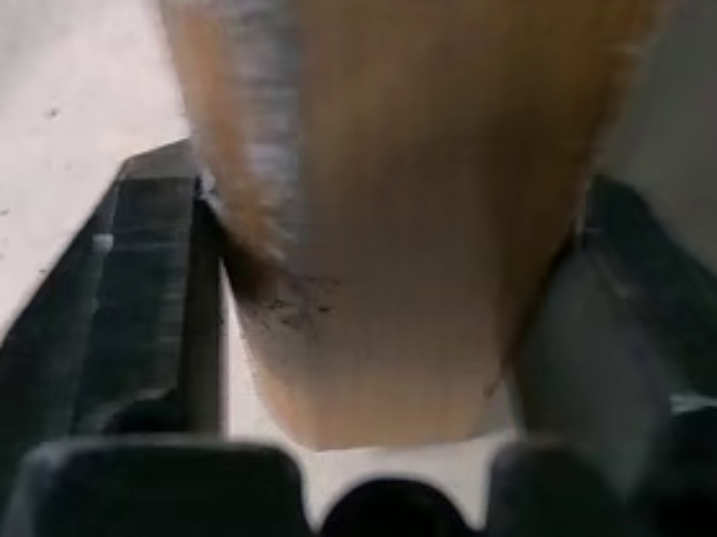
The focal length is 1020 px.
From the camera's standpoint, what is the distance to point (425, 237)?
0.248ft

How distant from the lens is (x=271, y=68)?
64 millimetres

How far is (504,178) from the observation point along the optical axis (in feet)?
0.23

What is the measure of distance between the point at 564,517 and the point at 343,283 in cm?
2.6

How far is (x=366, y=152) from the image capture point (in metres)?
0.07

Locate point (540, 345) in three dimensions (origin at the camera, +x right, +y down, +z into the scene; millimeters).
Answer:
(15, 6, 89)

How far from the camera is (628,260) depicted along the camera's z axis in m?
0.08

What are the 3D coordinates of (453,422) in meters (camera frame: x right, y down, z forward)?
(0.010, 0.016, 0.110)

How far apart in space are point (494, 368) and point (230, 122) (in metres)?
0.04

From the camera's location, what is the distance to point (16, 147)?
18.8 centimetres

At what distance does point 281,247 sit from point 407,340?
18 mm

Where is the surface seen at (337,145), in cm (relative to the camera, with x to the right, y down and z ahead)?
(-0.1, -0.8, 6.7)

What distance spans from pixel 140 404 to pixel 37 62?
149mm

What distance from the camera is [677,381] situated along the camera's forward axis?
70mm

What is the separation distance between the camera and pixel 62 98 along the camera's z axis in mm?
187

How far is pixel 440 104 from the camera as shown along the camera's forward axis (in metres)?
0.07
